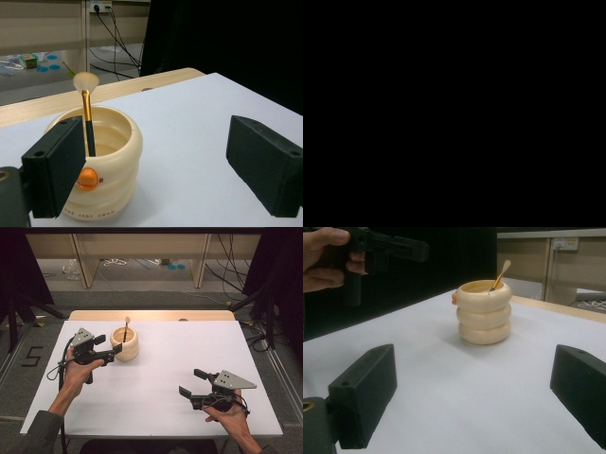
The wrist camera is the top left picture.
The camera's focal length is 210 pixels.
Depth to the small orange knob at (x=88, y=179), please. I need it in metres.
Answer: It's roughly 0.173 m from the lens.
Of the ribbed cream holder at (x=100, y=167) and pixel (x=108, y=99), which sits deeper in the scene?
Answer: The farther one is pixel (x=108, y=99).
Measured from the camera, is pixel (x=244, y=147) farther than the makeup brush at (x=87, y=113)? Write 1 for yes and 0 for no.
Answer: 0
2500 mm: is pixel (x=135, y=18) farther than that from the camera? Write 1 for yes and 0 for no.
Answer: 0
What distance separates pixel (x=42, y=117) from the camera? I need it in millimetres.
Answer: Pixel (x=42, y=117) sits about 358 mm away.
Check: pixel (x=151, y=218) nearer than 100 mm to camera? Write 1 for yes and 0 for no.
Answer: 0
